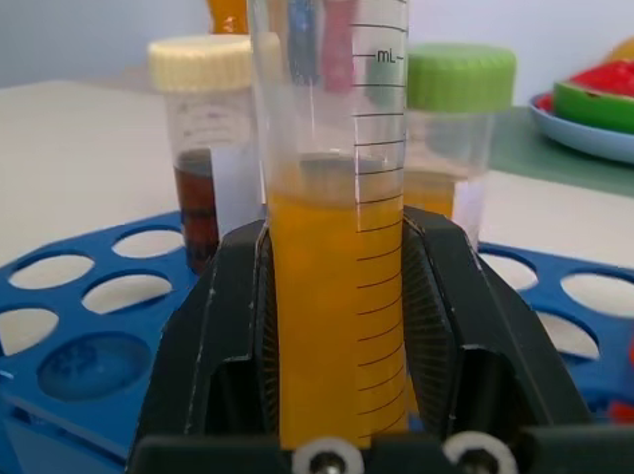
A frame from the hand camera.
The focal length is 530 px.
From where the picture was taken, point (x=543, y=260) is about 18.0 cm away.
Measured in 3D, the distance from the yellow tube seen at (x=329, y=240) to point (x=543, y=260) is 11.8 cm.
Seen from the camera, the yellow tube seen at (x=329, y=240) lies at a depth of 8.8 cm.
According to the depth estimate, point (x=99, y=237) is 20.3 cm from the camera.
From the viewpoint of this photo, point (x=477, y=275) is 7.8 cm away.
